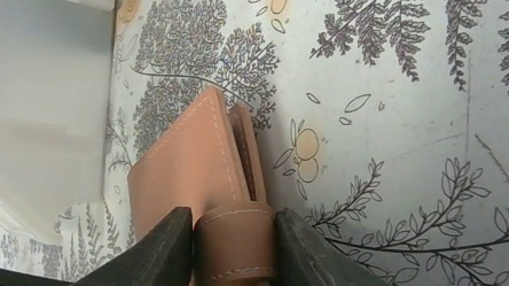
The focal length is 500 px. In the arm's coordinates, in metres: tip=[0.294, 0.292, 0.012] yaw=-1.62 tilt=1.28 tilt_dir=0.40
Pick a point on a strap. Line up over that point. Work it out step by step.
Strap: at (234, 229)
Spot straight below the gripper: (277, 222)
Offset right in the image ≈ 0.012 m (measured in the arm's xy plane; from this camera angle, the point appears left of the landing spot)
Offset up in the image ≈ -0.002 m
Image right, in the arm's axes = (cos(yaw), sin(yaw)) = (cos(-1.62), sin(-1.62)) = (-0.049, -0.999)
Image up, in the arm's axes = (-sin(yaw), cos(yaw)) = (0.999, -0.049)
Move = offset right × image right + offset up × image up = 0.012 × (-0.049, -0.999) + (-0.002) × (0.999, -0.049) = (-0.003, -0.012) m
Target = tip + move = (0.294, 0.292) + (-0.003, -0.012) = (0.291, 0.280) m
Length of the move = √((-0.003)² + (-0.012)²) = 0.012 m
Lined up before moving (within 0.02 m)? 0.012 < 0.02, so yes
